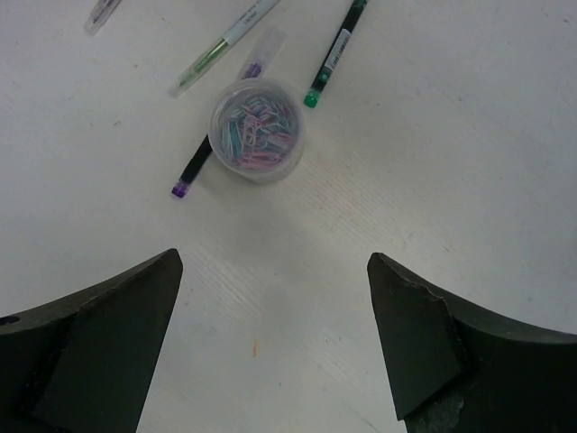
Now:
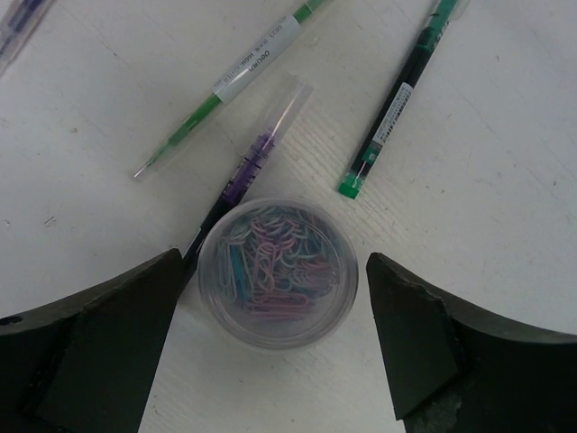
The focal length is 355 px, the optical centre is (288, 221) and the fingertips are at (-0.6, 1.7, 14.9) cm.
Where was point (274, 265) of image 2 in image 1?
[256, 131]
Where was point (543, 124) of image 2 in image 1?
[447, 58]
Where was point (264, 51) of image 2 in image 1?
[253, 12]
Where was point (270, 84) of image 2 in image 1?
[258, 34]
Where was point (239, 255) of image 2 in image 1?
[234, 127]
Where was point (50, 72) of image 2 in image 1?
[124, 30]
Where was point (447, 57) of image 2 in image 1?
[375, 15]
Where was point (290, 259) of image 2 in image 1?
[266, 127]
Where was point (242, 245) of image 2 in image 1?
[236, 122]
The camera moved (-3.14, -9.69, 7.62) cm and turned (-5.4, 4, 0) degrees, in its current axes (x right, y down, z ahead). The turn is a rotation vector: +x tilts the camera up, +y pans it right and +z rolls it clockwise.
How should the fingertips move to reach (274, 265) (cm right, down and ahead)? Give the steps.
Same point in image 1: (256, 131)
Lens distortion: small
Without the rotation = (256, 131) rotated by (5.4, -4, 0) degrees = (229, 93)
Parallax in y = 93 - 265 = -172 px
Pixels from centre = 93 - 221 = -128 px
Depth = (focal length · move down - pixels from centre · move ahead) / parallax = (355 · (-9.69) - (-128) · 7.62) / (-172) = (-3439.95 - (-975.36)) / (-172) = -2464.59 / (-172) = 14.3 cm
Right of the camera = (x - centre x) · depth / focal length = (274 - 288) · 14.3 / 355 = -0.6 cm
Down from the camera = (y - centre y) · depth / focal length = (265 - 221) · 14.3 / 355 = 1.8 cm
From the fingertips = (right, down, depth) - fingertips = (-0.6, 1.8, 14.3) - (-0.6, 1.7, 14.9) = (0.0, 0.1, -0.6) cm
Between the fingers? yes
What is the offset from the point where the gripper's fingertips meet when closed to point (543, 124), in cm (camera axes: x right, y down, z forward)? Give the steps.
Same point in image 1: (447, 58)
Lens distortion: small
Without the rotation = (447, 58) rotated by (5.4, -4, 0) degrees = (425, 21)
Parallax in x = 425 - 543 = -118 px
Pixels from centre = 425 - 288 = 137 px
Depth = (focal length · move right - pixels from centre · move ahead) / parallax = (355 · (-3.14) - 137 · 7.62) / (-118) = (-1114.7 - 1043.94) / (-118) = -2158.64 / (-118) = 18.3 cm
Right of the camera ≈ 13.4 cm
Down from the camera ≈ -5.1 cm
From the fingertips = (right, down, depth) - fingertips = (13.4, -5.1, 18.3) - (-0.6, 1.7, 14.9) = (14.0, -6.8, 3.4) cm
Between the fingers? no
